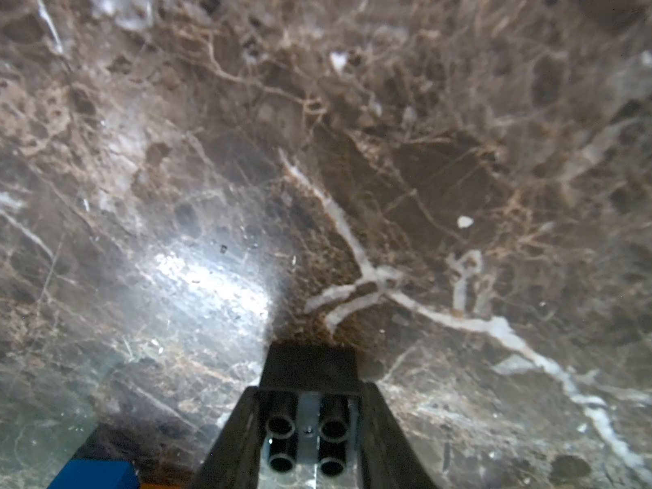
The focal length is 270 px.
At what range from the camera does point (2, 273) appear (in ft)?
0.310

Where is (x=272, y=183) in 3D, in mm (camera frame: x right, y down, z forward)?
(-16, -17, 82)

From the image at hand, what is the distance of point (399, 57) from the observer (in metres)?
0.070

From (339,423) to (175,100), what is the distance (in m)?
0.102

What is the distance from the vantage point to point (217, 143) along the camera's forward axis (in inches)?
3.07

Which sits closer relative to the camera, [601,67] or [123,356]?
[601,67]

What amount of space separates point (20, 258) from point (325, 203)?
11.1cm

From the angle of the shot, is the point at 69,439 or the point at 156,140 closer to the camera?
the point at 156,140

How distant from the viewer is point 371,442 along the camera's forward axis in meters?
0.074

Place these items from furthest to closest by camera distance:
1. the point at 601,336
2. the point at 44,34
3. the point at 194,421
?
the point at 194,421, the point at 601,336, the point at 44,34

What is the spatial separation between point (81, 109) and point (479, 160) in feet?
0.376

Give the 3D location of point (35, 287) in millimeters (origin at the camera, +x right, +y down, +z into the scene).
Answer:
(-109, 15, 96)

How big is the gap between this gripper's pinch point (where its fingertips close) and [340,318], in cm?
2.8

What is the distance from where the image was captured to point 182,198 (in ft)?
0.274

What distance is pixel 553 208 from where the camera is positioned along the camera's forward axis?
0.082m

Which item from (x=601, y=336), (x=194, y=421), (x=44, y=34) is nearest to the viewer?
(x=44, y=34)

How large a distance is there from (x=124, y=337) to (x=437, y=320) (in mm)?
117

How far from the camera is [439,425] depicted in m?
0.113

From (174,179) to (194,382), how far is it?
3.03 inches

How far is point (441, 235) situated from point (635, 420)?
105mm

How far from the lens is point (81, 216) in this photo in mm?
86

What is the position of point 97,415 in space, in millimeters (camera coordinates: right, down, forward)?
(-104, 72, 118)

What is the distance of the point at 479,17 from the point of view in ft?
0.221

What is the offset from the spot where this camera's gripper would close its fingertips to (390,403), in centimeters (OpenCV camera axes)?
(3.0, 0.8, 1.4)

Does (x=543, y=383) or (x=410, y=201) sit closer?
(x=410, y=201)

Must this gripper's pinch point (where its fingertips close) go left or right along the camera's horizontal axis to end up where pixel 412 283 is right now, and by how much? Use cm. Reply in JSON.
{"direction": "right", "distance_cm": 3.3}

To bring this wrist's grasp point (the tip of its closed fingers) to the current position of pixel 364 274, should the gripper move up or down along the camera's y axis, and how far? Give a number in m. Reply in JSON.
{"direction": "up", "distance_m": 0.041}
